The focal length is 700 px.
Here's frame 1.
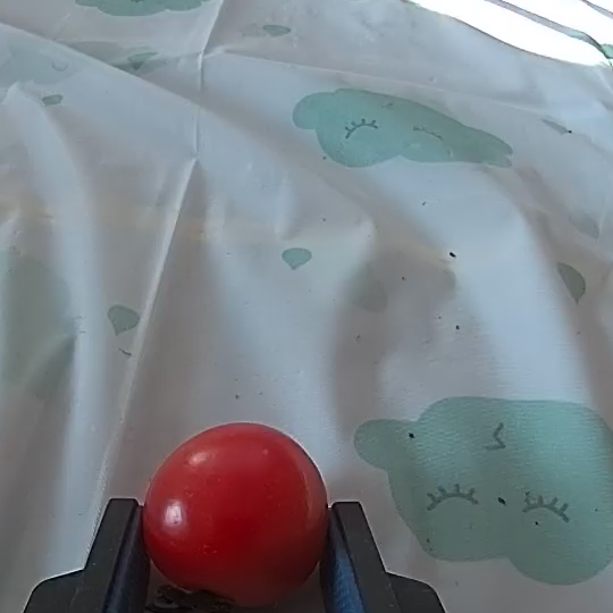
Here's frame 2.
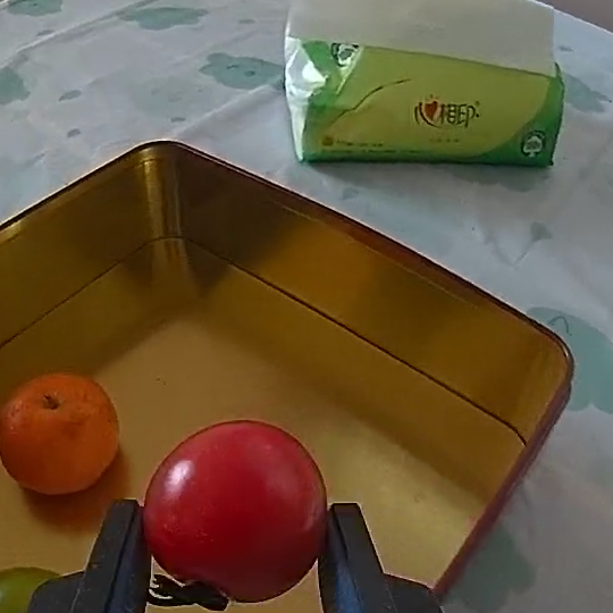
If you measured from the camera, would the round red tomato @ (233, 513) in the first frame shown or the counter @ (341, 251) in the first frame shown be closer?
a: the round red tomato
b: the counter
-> a
